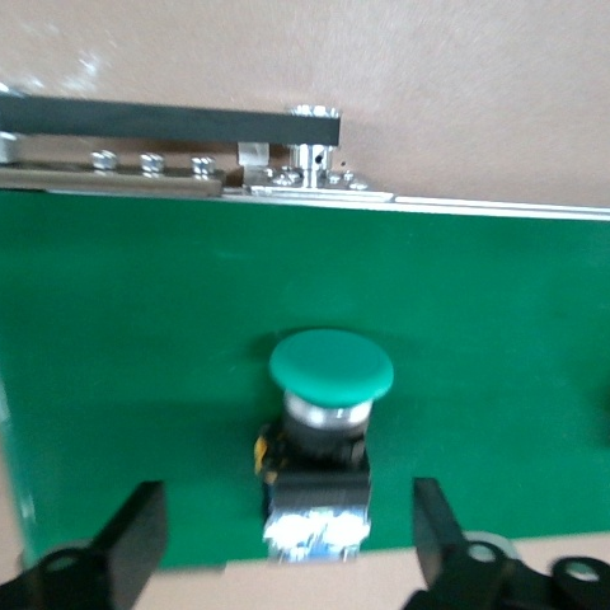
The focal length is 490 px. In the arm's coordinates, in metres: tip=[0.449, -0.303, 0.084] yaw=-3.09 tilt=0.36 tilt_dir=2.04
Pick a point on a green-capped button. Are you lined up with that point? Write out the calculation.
Green-capped button: at (324, 439)
Going straight down, the gripper lands at: (290, 496)
Gap right in the picture ≈ 0.012 m
Gap up in the picture ≈ 0.017 m
Picture right, in the arm's axes = (cos(yaw), sin(yaw)) = (cos(-3.09), sin(-3.09)) = (-0.999, -0.052)
Picture up, in the arm's axes = (-sin(yaw), cos(yaw)) = (0.052, -0.999)
Move = gap right * picture right + gap up * picture up = 0.012 * (-0.999, -0.052) + 0.017 * (0.052, -0.999) = (-0.011, -0.018) m
New position = tip + move = (0.449, -0.303) + (-0.011, -0.018) = (0.438, -0.321) m
Length of the move = sqrt((-0.011)^2 + (-0.018)^2) = 0.021 m
Lined up (within 0.02 m)? 0.021 >= 0.02, so no
